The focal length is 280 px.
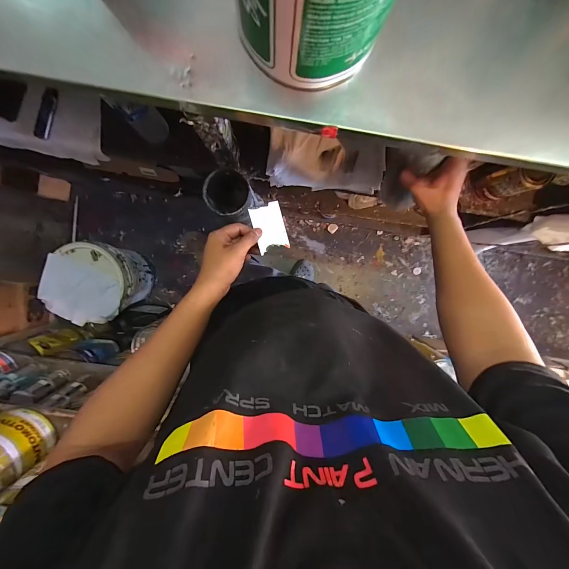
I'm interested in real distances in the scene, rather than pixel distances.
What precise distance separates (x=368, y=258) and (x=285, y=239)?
0.978m

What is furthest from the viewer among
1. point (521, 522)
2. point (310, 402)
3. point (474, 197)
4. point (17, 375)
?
point (17, 375)

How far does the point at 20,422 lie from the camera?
60.5 cm

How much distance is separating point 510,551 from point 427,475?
0.043 meters

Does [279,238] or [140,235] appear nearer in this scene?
[279,238]

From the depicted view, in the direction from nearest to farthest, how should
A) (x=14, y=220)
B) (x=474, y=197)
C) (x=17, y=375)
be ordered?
(x=474, y=197) < (x=17, y=375) < (x=14, y=220)

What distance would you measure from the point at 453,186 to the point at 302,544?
1.603 feet

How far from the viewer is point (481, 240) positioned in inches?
32.53

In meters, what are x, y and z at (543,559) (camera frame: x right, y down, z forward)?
(0.121, 0.128, 0.130)

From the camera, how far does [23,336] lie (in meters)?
1.050

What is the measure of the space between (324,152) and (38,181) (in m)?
1.194

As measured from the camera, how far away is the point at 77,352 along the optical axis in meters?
0.973

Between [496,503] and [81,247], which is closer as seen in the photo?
[496,503]

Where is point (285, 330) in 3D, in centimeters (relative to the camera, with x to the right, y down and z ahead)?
(0.1, 5.0, 30.5)

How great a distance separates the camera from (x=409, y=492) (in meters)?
0.161

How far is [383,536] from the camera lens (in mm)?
144

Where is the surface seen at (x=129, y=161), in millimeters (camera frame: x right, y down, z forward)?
(-477, -378, 859)

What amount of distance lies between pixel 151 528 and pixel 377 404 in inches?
6.81

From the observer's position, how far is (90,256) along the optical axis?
1.010m

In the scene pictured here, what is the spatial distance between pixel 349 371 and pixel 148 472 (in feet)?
0.571

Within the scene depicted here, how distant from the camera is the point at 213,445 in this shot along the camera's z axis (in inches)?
7.22

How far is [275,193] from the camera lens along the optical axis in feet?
3.096

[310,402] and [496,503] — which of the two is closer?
[496,503]
